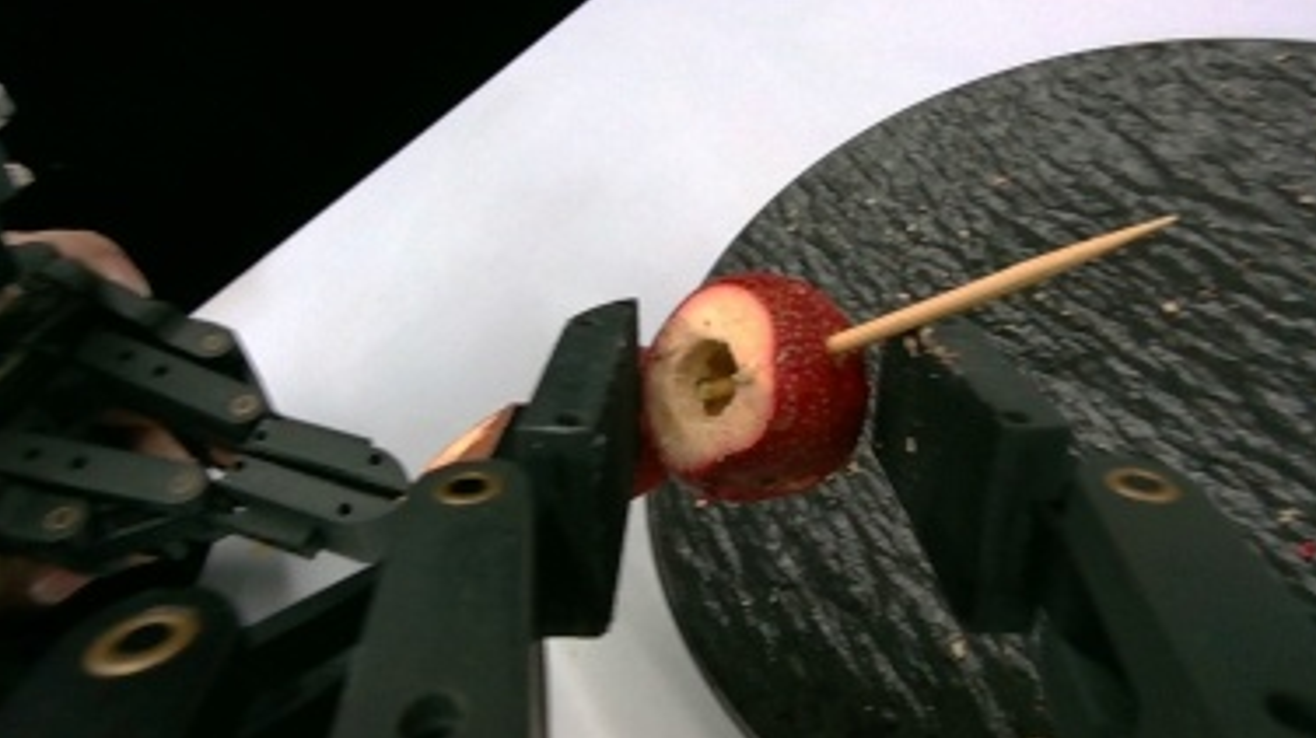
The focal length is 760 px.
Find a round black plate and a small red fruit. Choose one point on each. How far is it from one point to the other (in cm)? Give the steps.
Round black plate: at (1230, 351), depth ≈ 16.0 cm
Small red fruit: at (750, 396), depth ≈ 9.4 cm
Gap across the image ≈ 10.7 cm
Depth gap = 16.0 − 9.4 = 6.6 cm
Distance = √(gap across the image² + depth gap²) = √(10.7² + 6.6²) = 12.6 cm
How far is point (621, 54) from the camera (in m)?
0.423
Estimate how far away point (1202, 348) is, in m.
0.164
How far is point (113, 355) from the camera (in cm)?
18.4
